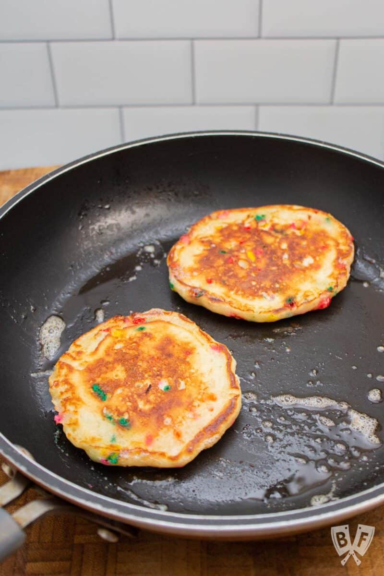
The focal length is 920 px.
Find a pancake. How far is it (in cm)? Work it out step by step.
Pixel: (146, 390)
Endpoints: (52, 395), (239, 386)
Size in pixels = sqrt((239 - 52)**2 + (395 - 386)**2) = 187 px
Actual size ~ 10.5 cm
Depth = focal length * actual size / size in pixels = 920 * 10.5 / 187 = 51.7 cm
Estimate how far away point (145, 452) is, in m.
0.488
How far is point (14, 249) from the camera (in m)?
0.577
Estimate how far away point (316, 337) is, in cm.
56.2
